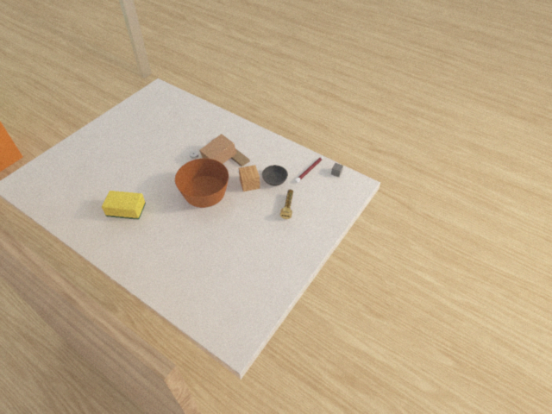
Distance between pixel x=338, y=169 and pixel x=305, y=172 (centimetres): 8.8
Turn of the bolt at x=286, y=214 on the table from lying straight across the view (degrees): 80
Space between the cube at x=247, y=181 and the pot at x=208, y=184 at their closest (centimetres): 3.2
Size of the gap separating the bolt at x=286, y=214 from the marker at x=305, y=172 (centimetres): 4.2
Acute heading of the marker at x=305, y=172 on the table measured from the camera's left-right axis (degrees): 51
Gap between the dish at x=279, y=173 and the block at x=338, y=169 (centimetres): 12.0
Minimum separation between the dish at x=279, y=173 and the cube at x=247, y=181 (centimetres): 1.2
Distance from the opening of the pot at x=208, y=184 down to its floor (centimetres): 5.3
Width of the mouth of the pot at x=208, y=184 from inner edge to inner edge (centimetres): 13.3
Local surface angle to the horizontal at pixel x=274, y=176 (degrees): 2
